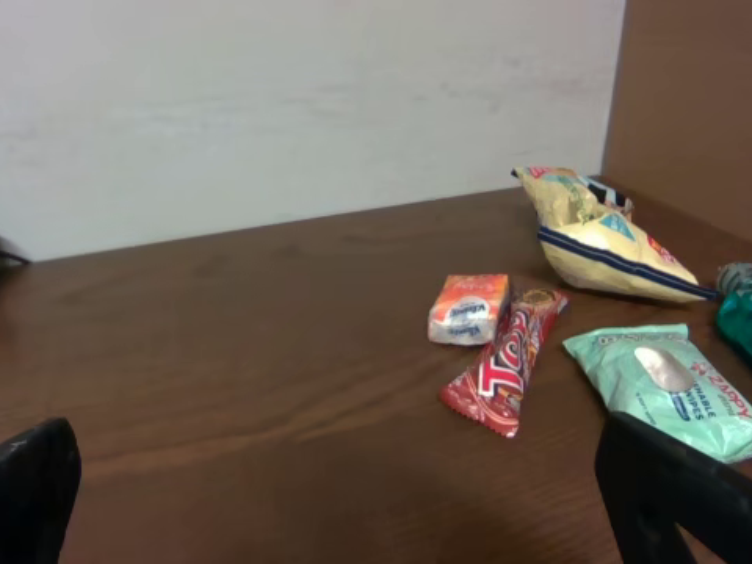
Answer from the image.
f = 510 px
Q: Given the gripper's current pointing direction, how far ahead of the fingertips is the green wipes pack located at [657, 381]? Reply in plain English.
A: In the pointing direction, the distance still to close between the jaws and the green wipes pack located at [657, 381] is 18.0 cm.
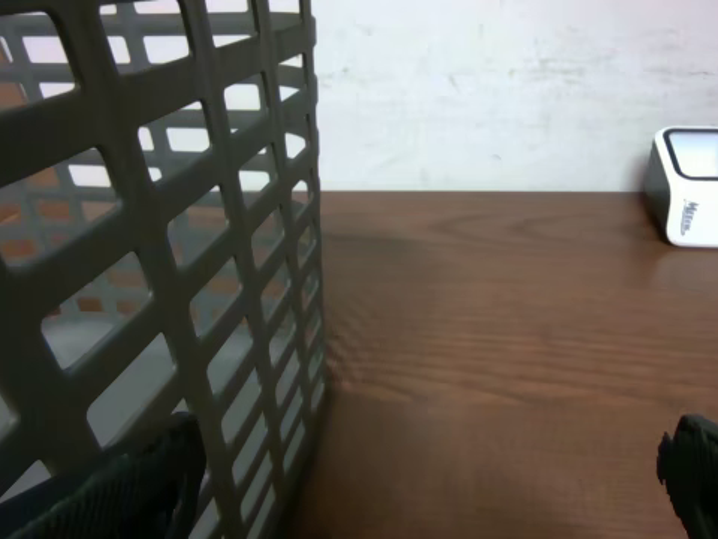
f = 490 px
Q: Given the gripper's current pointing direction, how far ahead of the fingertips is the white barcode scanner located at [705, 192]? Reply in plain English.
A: In the pointing direction, the distance still to close between the jaws and the white barcode scanner located at [705, 192] is 36.5 cm.
